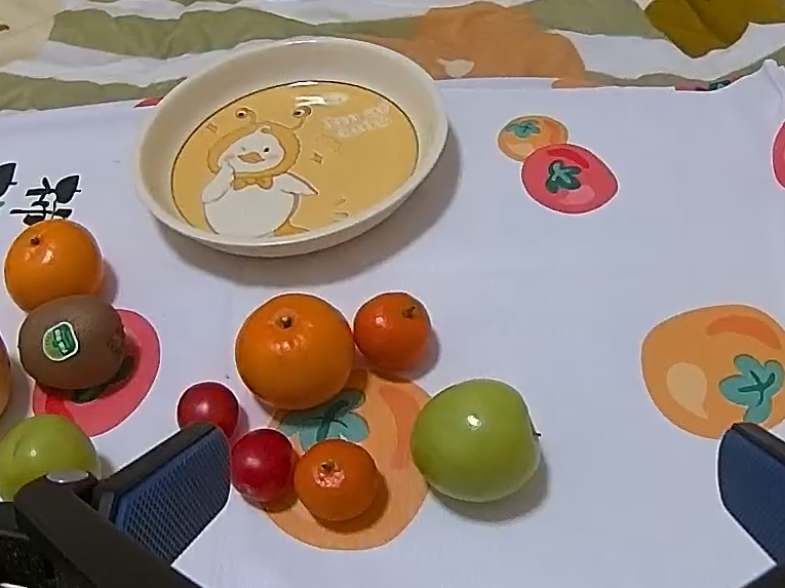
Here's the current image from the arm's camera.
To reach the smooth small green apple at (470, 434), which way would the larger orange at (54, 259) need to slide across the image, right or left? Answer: right
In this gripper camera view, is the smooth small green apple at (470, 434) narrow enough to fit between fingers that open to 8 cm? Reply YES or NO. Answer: YES
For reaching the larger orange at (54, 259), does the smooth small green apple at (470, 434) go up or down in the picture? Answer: up
